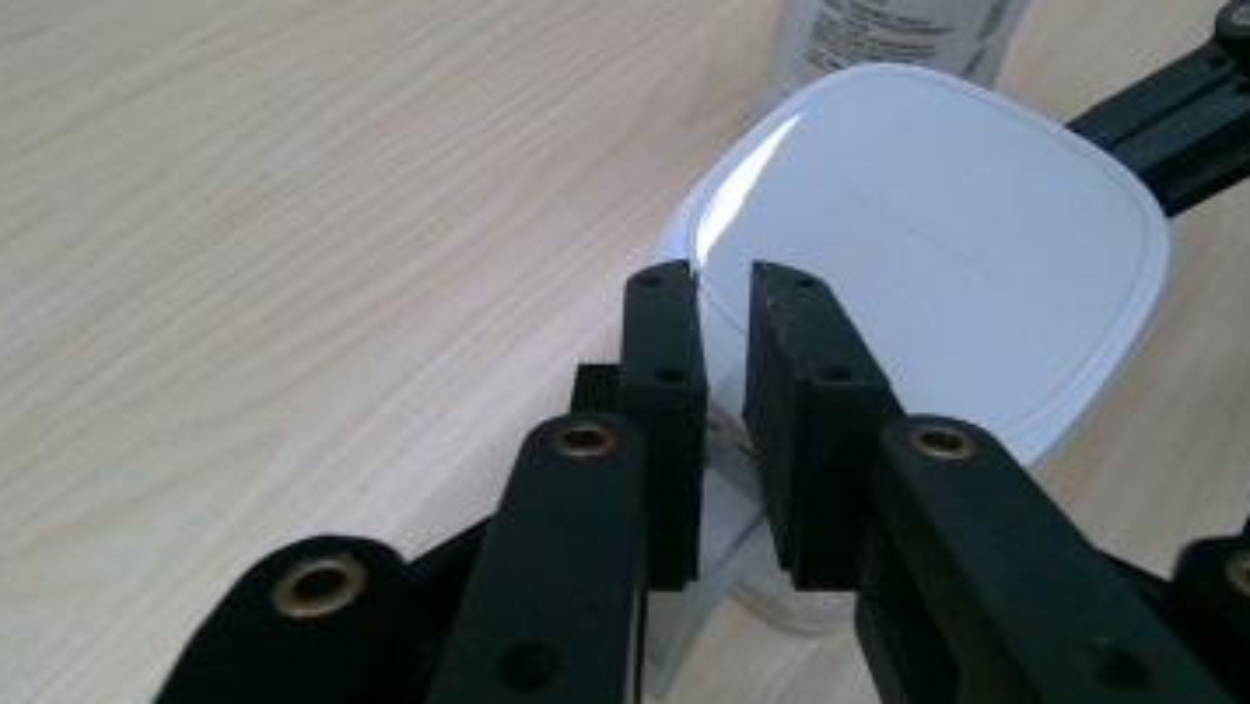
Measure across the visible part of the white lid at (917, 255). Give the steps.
True size ≈ 7.6 cm
Endpoints: (675, 217), (1156, 294)
Size in pixels = √((1156 - 675)² + (294 - 217)²) = 487 px
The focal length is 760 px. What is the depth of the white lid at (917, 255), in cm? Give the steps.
Distance from the camera = focal length · true size / size in pixels = 760 · 7.6 / 487 = 11.9 cm
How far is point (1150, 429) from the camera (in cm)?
25.3
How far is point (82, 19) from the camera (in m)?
0.336
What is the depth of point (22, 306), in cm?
25.0
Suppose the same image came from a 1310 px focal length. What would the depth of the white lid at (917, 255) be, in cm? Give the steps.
Distance from the camera = focal length · true size / size in pixels = 1310 · 7.6 / 487 = 20.4 cm
